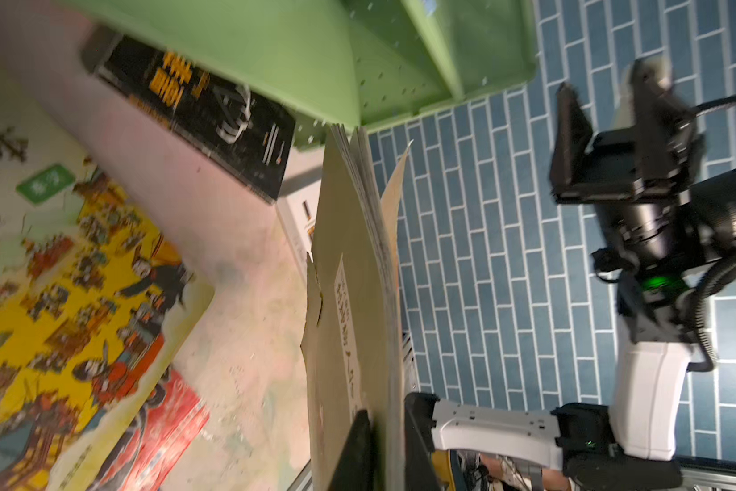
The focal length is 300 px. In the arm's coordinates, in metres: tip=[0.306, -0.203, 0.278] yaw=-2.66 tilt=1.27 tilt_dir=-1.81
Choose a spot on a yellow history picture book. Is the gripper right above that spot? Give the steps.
Yellow history picture book: at (87, 302)
Spot straight below the gripper: (37, 394)
Offset right in the picture ≈ 0.011 m
Offset up in the picture ≈ 0.056 m
Picture right, in the arm's axes = (cos(yaw), sin(yaw)) = (cos(-2.66), sin(-2.66)) = (-0.886, -0.463)
Picture up, in the arm's axes = (-sin(yaw), cos(yaw)) = (0.463, -0.886)
Move = offset right × picture right + offset up × picture up = 0.011 × (-0.886, -0.463) + 0.056 × (0.463, -0.886) = (0.016, -0.055) m
Goal = tip + move = (0.306, -0.203) + (0.016, -0.055) = (0.322, -0.258) m
Distance to move = √(0.016² + (-0.055)²) = 0.057 m
Lined up (within 0.02 m)? 0.057 ≥ 0.02, so no
